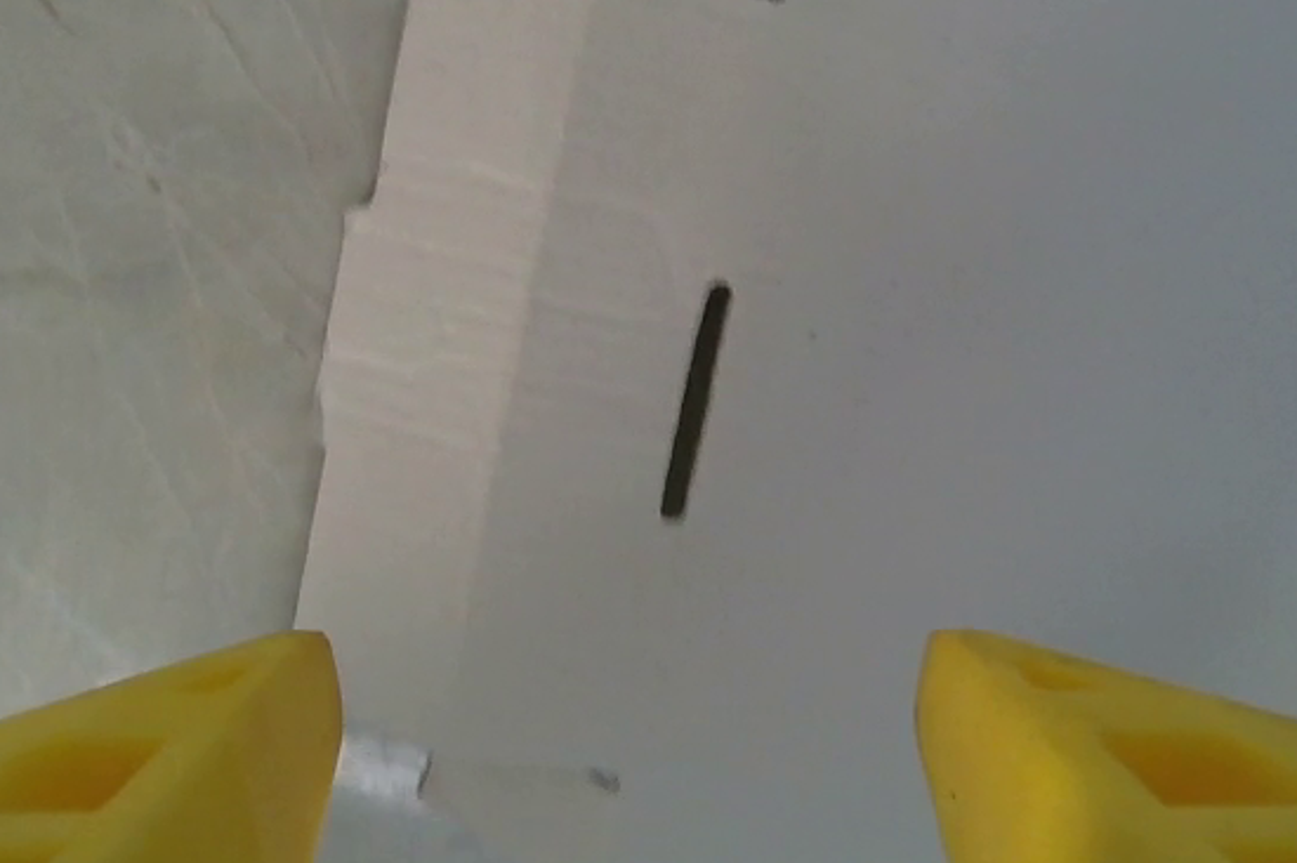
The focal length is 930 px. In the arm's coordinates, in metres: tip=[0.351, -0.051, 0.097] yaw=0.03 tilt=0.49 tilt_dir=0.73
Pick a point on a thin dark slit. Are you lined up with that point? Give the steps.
Thin dark slit: pixel (694, 402)
Spot straight below the gripper: (458, 472)
Offset right in the image: about 0.045 m
Offset up in the image: about 0.009 m
Image right, in the arm's axes = (cos(yaw), sin(yaw)) = (cos(0.03), sin(0.03)) = (1.000, 0.030)
Image up, in the arm's axes = (-sin(yaw), cos(yaw)) = (-0.030, 1.000)
Move = offset right * image right + offset up * image up = 0.045 * (1.000, 0.030) + 0.009 * (-0.030, 1.000) = (0.045, 0.010) m
New position = tip + move = (0.351, -0.051) + (0.045, 0.010) = (0.396, -0.041) m
Length of the move = sqrt(0.045^2 + 0.010^2) = 0.046 m
Lined up (within 0.02 m)? 0.046 >= 0.02, so no
